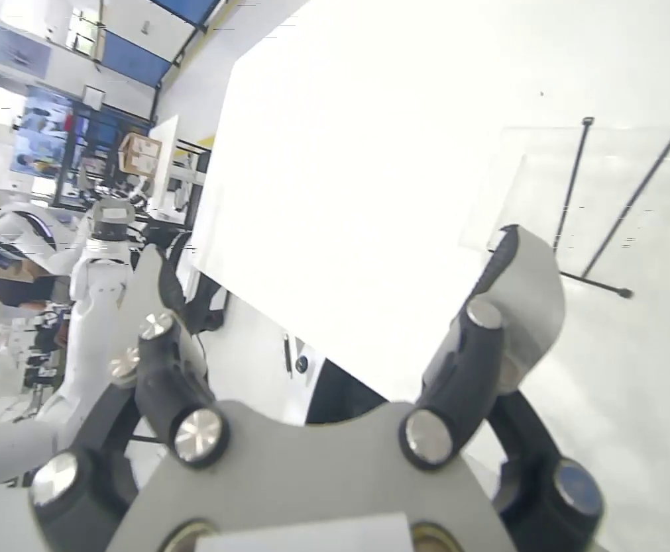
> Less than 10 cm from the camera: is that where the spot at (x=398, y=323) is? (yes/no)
No.
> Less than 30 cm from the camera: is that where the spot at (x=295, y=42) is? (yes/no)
No.
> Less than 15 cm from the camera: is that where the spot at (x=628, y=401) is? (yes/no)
No.
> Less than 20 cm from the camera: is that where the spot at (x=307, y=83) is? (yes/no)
No.
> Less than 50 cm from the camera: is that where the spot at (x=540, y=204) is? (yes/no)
Yes.
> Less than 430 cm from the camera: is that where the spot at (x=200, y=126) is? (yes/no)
Yes.
